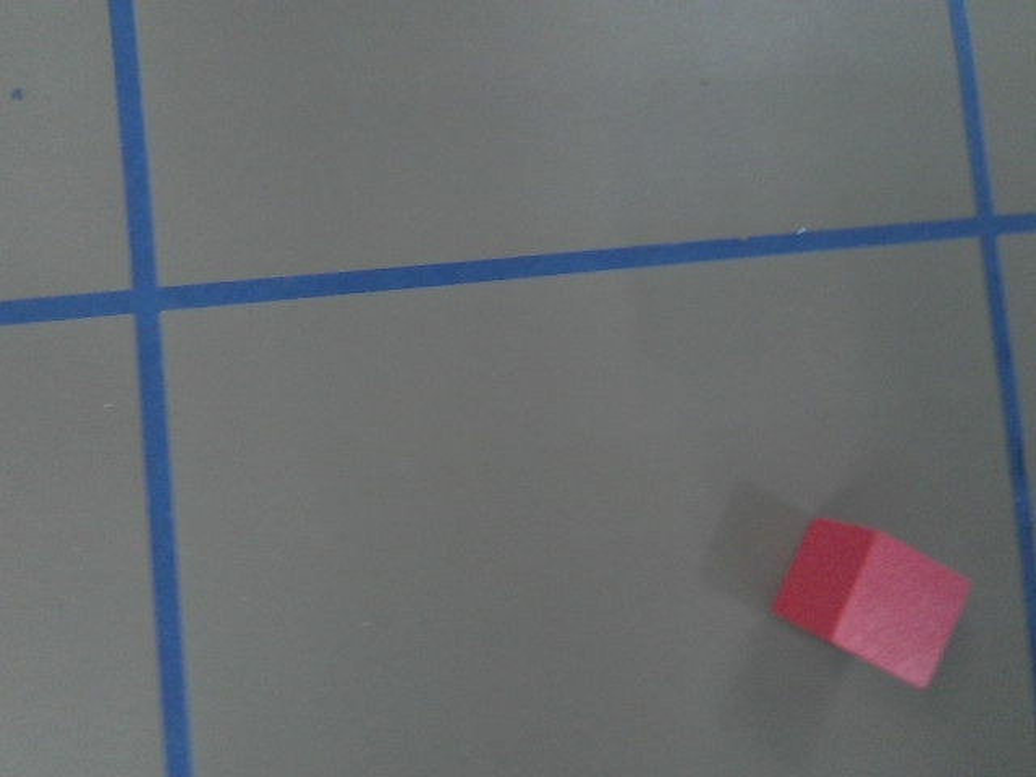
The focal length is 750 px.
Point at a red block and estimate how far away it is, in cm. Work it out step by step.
Pixel: (858, 590)
Edge pixels: (846, 650), (900, 542)
Apparent size = sqrt((900 - 846)**2 + (650 - 542)**2) = 121 px
True size ~ 4.9 cm
Distance = focal length * true size / apparent size = 750 * 4.9 / 121 = 30.4 cm
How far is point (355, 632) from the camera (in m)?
0.323
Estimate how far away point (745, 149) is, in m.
0.362
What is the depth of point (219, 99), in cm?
32.5
